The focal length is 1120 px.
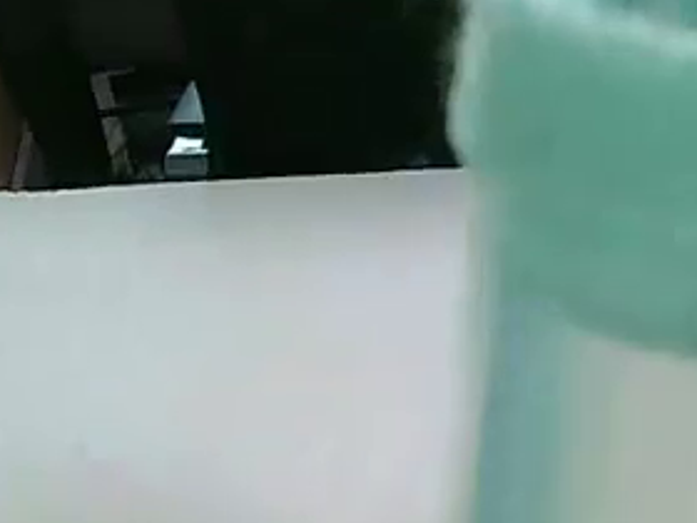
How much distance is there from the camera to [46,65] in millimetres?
1456

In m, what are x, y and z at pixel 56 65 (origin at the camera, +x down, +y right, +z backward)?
(-0.236, -0.353, -1.465)

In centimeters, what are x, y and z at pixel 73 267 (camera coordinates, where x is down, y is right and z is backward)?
(0.3, -10.3, -44.3)

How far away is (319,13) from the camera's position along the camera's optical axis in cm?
59.2

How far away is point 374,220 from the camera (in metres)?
0.459

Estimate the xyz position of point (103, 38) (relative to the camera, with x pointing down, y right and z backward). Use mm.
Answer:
(-278, -305, -1506)

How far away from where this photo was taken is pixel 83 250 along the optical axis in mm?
454

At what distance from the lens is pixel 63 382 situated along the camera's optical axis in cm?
38.5

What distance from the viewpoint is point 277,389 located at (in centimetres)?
37.4

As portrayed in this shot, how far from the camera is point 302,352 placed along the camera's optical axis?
39.1cm

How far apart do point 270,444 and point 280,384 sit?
2.9cm

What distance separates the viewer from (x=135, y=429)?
36.2cm

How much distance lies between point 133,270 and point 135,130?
1.174m

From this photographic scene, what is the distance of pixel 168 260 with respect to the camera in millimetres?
444
